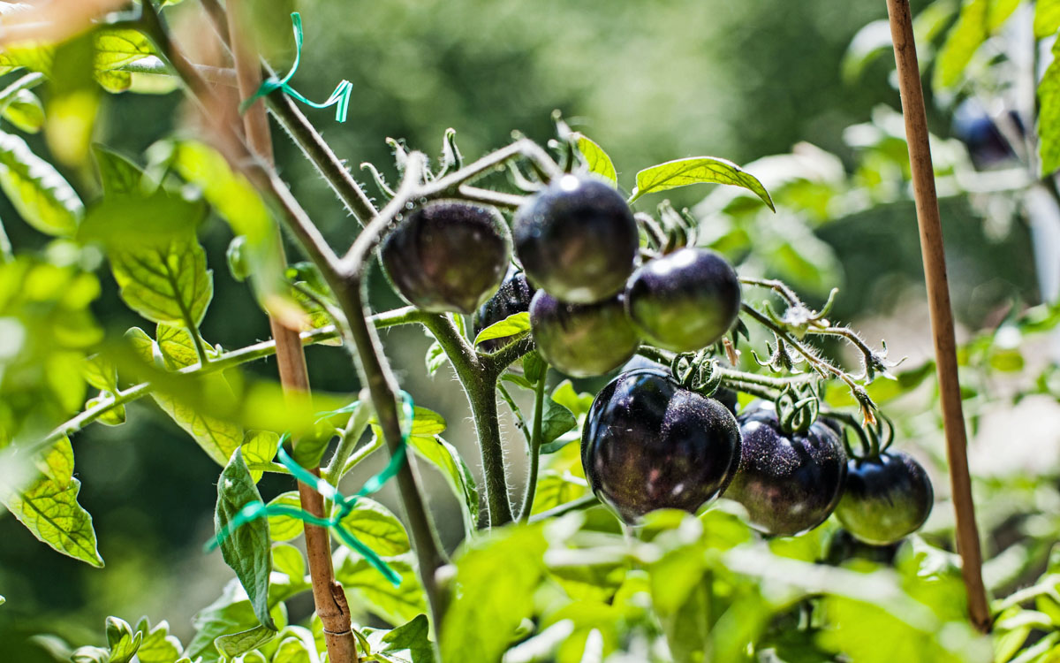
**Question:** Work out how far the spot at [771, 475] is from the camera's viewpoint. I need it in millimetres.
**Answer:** 394 millimetres

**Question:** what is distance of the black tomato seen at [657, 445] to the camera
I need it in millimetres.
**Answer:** 364 millimetres

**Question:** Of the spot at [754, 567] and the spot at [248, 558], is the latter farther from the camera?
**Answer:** yes

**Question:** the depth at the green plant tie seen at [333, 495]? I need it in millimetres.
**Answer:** 337 millimetres

